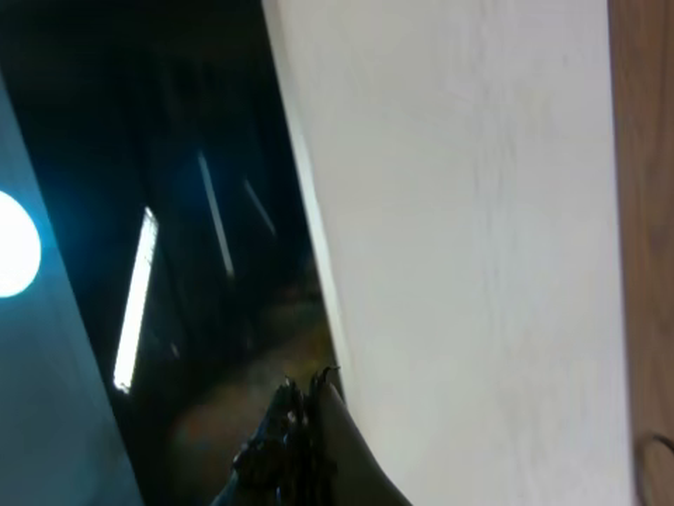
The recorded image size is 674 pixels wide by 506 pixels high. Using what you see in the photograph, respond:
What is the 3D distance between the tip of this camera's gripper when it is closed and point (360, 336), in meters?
0.57

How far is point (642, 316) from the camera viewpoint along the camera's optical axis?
562 millimetres

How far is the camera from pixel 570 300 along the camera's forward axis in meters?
0.61

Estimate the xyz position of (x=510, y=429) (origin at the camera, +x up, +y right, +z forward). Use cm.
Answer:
(-24.9, 24.3, 67.2)

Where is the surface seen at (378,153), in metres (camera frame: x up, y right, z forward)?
(0.126, 0.051, 0.588)

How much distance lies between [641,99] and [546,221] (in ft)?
0.52

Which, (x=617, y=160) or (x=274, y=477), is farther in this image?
(x=617, y=160)

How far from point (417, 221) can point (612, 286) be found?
251 millimetres

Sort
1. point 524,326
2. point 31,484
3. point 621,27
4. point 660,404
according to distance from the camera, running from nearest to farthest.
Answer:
point 621,27 → point 660,404 → point 524,326 → point 31,484

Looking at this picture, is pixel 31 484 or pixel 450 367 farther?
pixel 31 484

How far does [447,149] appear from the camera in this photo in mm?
578

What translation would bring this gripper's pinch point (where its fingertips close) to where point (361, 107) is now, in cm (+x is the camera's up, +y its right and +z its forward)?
(21.6, 4.0, 48.0)

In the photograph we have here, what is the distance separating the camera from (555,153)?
56.6 centimetres

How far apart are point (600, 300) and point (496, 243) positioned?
147mm

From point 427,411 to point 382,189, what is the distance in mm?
331

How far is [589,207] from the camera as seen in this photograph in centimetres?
58.0

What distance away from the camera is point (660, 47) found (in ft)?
1.46

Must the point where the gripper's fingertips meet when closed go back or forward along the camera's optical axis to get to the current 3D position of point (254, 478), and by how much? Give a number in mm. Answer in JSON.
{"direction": "back", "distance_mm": 34}

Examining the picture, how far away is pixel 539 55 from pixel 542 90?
1.52 inches

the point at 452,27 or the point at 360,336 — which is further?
the point at 360,336

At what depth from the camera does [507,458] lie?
68.5 centimetres

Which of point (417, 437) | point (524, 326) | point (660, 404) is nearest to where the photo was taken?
point (660, 404)

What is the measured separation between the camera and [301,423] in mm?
77

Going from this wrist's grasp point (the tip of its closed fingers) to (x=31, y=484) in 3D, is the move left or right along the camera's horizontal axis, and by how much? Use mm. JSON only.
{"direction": "left", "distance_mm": 697}

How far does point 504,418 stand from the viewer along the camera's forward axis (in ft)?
2.19

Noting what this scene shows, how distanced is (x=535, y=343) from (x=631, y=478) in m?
0.24

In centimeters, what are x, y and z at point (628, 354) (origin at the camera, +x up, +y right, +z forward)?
(-12.9, 36.5, 61.4)
